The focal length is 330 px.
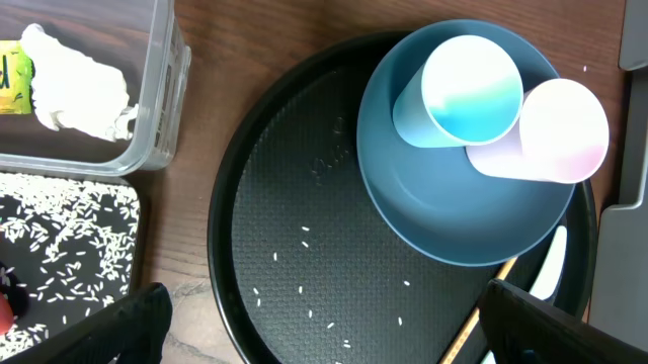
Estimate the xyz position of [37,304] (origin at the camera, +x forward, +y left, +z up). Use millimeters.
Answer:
(246, 218, -92)

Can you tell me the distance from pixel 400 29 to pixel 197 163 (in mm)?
225

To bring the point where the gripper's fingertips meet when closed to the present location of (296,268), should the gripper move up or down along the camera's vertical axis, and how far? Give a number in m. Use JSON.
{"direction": "down", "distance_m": 0.040}

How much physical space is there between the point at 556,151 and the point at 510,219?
8.0 cm

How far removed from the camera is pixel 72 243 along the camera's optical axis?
0.823 feet

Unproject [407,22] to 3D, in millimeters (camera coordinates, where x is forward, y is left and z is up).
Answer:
(316, -78, 155)

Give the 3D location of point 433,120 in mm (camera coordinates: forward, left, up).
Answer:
(220, -72, 42)

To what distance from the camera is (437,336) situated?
0.989ft

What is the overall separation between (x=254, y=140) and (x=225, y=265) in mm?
105

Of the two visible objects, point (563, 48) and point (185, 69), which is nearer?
point (185, 69)

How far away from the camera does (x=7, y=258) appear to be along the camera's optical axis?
0.803ft

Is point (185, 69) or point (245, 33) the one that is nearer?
point (185, 69)

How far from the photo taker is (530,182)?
29.7cm

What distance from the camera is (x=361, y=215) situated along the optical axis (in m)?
0.295

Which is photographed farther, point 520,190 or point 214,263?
point 520,190

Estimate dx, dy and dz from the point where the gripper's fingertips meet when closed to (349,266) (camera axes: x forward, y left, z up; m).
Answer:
(0.194, -0.022, -0.040)

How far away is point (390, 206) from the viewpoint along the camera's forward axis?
11.27 inches

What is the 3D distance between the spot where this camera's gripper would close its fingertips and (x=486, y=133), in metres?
0.190

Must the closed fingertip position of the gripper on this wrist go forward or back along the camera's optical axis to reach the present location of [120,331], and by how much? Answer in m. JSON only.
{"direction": "back", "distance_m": 0.022}

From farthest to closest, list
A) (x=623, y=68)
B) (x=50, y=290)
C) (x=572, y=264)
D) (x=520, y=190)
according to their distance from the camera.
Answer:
(x=623, y=68) → (x=572, y=264) → (x=520, y=190) → (x=50, y=290)

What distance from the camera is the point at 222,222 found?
26.5 cm

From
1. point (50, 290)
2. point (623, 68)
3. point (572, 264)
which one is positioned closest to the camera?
point (50, 290)

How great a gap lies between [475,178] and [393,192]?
8.4 cm

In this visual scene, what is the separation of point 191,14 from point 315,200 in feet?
0.631

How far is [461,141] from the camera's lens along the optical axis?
0.225 metres

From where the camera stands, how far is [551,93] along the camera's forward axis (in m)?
0.234

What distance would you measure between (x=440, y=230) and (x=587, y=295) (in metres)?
0.167
